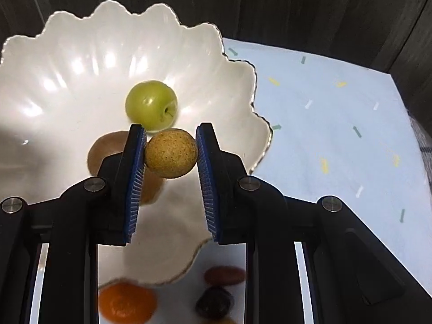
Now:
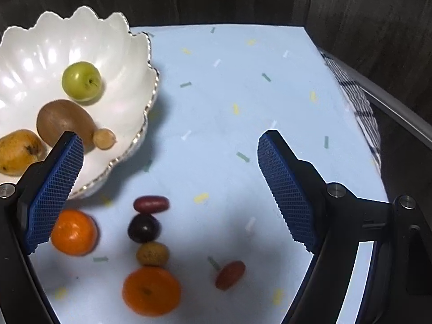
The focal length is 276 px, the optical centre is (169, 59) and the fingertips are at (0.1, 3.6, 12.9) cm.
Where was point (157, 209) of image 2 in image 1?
[232, 282]
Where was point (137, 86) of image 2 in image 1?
[225, 123]
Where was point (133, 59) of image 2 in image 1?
[223, 89]
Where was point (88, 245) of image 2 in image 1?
[141, 317]
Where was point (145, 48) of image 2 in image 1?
[247, 83]
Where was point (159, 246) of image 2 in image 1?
out of view
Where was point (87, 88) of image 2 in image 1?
[161, 119]
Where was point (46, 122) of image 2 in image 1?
[102, 156]
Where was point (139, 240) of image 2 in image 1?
[206, 316]
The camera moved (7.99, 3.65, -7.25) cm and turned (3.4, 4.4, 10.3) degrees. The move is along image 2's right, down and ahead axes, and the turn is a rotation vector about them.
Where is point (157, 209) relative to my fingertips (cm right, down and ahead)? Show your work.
Match in image 1: (232, 282)
Lens distortion: too large to triangulate
Depth ≈ 22.6 cm
Right of the camera ≈ -1.1 cm
Down from the camera ≈ 13.7 cm
Offset = (right, down, depth) - fingertips = (-1.1, 13.7, 22.6) - (0.1, 3.6, 12.9) = (-1.2, 10.1, 9.7) cm
Between the fingers? no
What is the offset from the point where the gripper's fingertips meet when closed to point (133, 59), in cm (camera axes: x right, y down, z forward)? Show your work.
Match in image 1: (223, 89)
Lens distortion: small
Corrected for the turn = (223, 89) rotated by (-3.4, -4.4, -10.3) degrees = (208, 97)
Shift in x = 208 - 133 = 75 px
Pixels from centre = 208 - 169 = 39 px
Depth = (focal length · move right - pixels from centre · move ahead) / shift = (276 · 7.99 - 39 · (-7.25)) / 75 = (2205.24 - (-282.75)) / 75 = 2487.99 / 75 = 33.2 cm
Right of the camera = (x - centre x) · depth / focal length = (133 - 169) · 33.2 / 276 = -4.3 cm
Down from the camera = (y - centre y) · depth / focal length = (59 - 59) · 33.2 / 276 = 0.0 cm
Offset = (right, down, depth) - fingertips = (-4.3, 0.0, 33.2) - (0.1, 3.6, 12.9) = (-4.4, -3.6, 20.3) cm
Between the fingers? no
